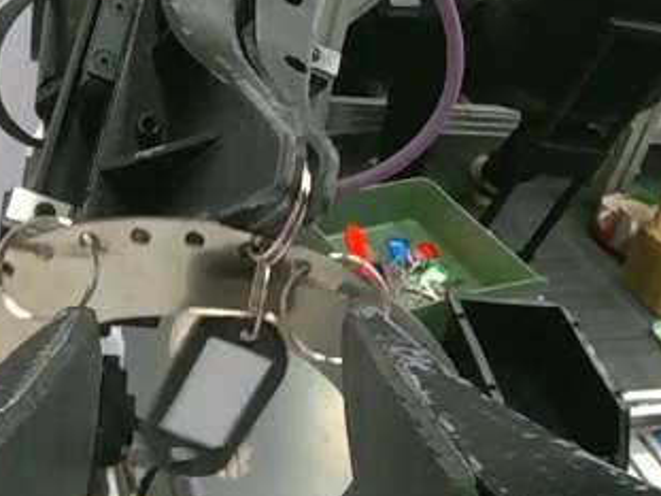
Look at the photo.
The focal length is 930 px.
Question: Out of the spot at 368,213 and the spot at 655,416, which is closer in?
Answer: the spot at 655,416

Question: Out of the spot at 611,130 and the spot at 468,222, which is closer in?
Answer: the spot at 468,222

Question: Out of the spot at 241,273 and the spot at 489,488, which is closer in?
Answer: the spot at 489,488

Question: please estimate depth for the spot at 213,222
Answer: roughly 19.0 cm

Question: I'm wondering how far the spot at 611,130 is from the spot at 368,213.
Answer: roughly 118.7 cm

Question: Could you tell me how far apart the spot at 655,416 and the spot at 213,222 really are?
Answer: roughly 77.9 cm

